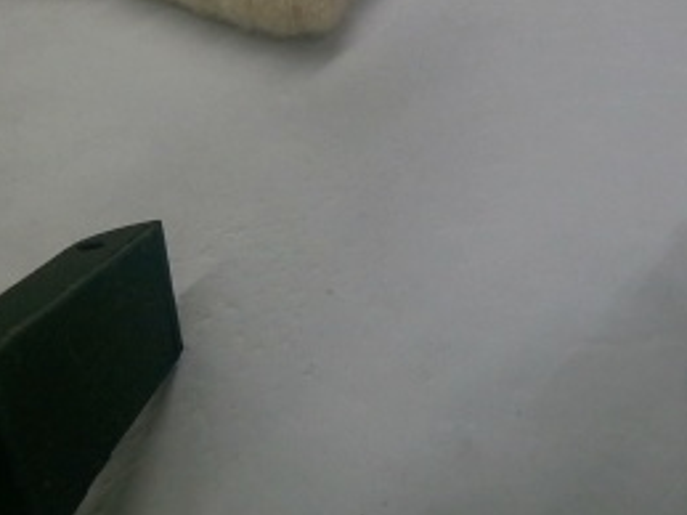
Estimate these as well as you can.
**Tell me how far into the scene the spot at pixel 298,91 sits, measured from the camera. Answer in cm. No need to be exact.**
12 cm

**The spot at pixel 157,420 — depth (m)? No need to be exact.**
0.09 m

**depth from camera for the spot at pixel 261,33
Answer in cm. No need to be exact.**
13 cm

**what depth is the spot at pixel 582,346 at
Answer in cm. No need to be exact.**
9 cm

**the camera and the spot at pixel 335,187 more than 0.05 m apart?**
Yes

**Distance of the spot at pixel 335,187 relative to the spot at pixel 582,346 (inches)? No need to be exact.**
2 in

